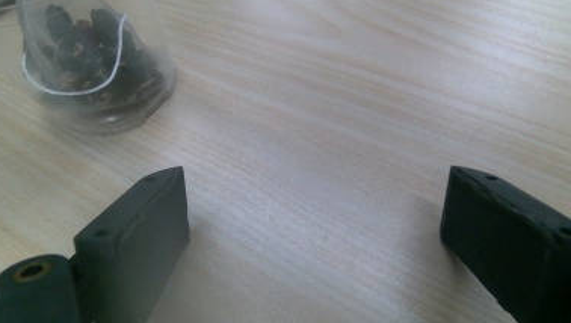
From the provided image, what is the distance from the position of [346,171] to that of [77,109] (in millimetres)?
93

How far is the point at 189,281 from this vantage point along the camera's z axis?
96 millimetres

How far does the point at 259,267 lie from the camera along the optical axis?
0.098 metres

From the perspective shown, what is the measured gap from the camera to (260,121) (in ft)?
0.408

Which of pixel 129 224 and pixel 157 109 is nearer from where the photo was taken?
pixel 129 224

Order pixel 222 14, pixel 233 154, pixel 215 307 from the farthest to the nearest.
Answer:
pixel 222 14 > pixel 233 154 > pixel 215 307

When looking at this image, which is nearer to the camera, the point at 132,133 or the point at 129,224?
the point at 129,224

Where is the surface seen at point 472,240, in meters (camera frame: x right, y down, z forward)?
(0.044, 0.019, 0.076)

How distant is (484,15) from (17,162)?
0.204m

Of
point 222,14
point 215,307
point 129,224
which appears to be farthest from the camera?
point 222,14

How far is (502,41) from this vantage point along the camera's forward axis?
14.5 centimetres

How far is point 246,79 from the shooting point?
5.31 inches

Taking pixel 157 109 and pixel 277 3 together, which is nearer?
pixel 157 109

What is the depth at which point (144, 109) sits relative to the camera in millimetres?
122

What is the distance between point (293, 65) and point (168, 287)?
96mm

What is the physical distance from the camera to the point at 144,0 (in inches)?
6.07

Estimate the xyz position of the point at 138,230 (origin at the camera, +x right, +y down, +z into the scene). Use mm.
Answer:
(-30, 14, 66)

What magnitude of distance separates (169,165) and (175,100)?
0.029m

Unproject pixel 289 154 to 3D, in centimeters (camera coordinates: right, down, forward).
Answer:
(0.1, -0.2, 11.7)

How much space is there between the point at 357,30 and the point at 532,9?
86 mm

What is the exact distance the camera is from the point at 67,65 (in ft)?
0.334

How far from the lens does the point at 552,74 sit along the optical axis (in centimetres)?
13.5
